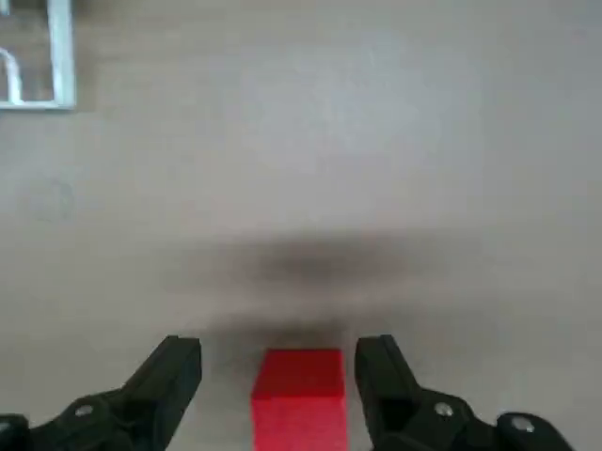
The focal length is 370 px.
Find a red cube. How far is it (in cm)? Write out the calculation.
Position in the image: (299, 405)
Edges: (251, 399), (345, 399)
Span in pixels = 345 - 251 = 94 px
Actual span ≈ 4.6 cm
Depth = focal length × actual span / span in pixels = 370 × 4.6 / 94 = 18.1 cm
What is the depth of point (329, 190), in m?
0.218
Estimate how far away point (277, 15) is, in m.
0.208
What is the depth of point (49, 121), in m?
0.223
